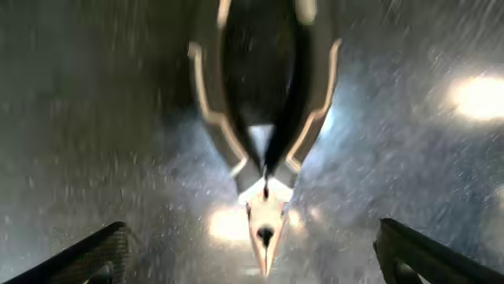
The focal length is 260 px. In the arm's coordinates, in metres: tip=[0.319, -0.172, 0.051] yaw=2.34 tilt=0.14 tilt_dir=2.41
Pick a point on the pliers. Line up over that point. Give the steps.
Pliers: pixel (264, 213)
Going straight down, the gripper lands at: (242, 194)
Offset right in the picture ≈ 0.011 m
Offset up in the picture ≈ -0.016 m
Picture right, in the arm's axes = (cos(yaw), sin(yaw)) = (cos(2.34), sin(2.34)) = (-0.696, 0.718)
Picture up, in the arm's axes = (-sin(yaw), cos(yaw)) = (-0.718, -0.696)
Move = offset right * picture right + offset up * picture up = 0.011 * (-0.696, 0.718) + (-0.016) * (-0.718, -0.696) = (0.004, 0.019) m
New position = tip + move = (0.319, -0.172) + (0.004, 0.019) = (0.323, -0.153) m
Length of the move = sqrt(0.004^2 + 0.019^2) = 0.019 m
Lined up before the move (within 0.02 m)? 0.019 < 0.02, so yes
